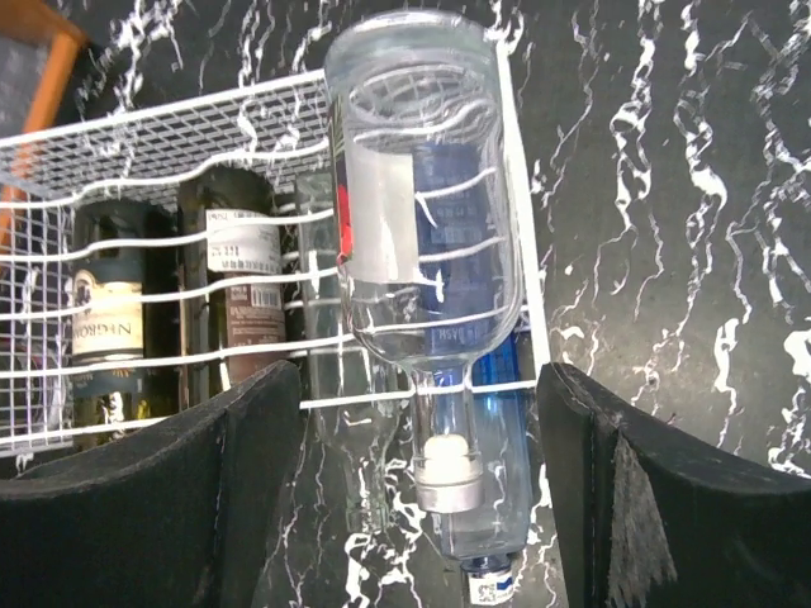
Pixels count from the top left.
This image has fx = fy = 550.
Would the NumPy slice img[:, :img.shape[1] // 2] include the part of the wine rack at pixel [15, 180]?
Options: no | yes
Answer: yes
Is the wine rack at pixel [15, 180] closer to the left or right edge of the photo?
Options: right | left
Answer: left
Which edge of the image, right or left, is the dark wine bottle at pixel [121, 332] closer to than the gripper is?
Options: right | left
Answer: left
